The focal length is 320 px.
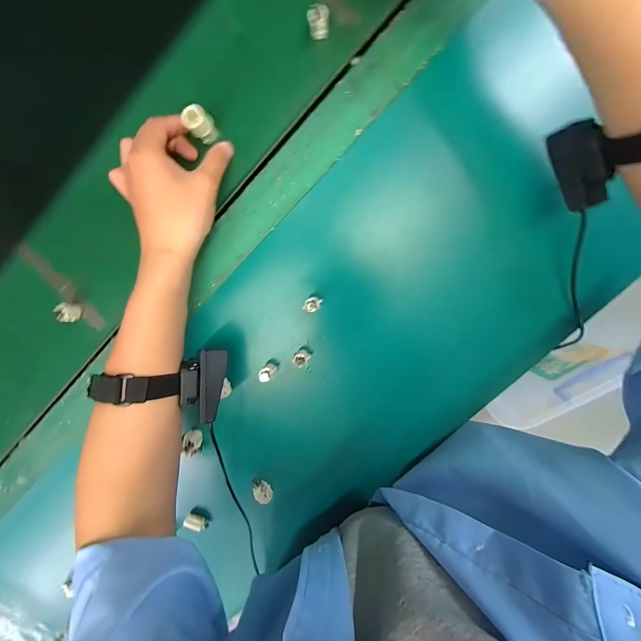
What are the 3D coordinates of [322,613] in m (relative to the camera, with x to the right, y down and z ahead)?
(0.001, 0.184, 0.198)

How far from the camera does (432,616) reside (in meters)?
0.182

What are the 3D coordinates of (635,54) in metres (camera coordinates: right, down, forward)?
(0.191, -0.161, 0.191)

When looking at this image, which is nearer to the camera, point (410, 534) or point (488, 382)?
point (410, 534)

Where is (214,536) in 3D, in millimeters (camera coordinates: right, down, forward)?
(-131, 266, 390)

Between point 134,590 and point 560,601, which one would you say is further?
point 134,590

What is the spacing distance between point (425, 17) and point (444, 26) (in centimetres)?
1.9

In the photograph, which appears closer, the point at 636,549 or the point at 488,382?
the point at 636,549

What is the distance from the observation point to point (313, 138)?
31.7cm

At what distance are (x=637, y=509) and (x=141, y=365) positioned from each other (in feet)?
1.163

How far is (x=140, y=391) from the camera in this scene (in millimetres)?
265

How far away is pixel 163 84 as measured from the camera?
318 millimetres

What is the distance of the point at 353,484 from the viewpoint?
38.3 cm

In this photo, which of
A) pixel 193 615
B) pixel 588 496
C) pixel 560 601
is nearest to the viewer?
pixel 560 601

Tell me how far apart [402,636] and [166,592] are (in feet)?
0.535

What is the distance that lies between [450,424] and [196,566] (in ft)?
0.918

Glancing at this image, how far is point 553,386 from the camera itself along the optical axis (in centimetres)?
73.6

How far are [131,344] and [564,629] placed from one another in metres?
0.331

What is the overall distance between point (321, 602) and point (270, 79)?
483 millimetres

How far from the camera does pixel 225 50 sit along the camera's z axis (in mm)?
327

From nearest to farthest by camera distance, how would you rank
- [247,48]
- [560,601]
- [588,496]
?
[560,601]
[588,496]
[247,48]

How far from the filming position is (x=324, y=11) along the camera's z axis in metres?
0.282

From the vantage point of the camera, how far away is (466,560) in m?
0.209
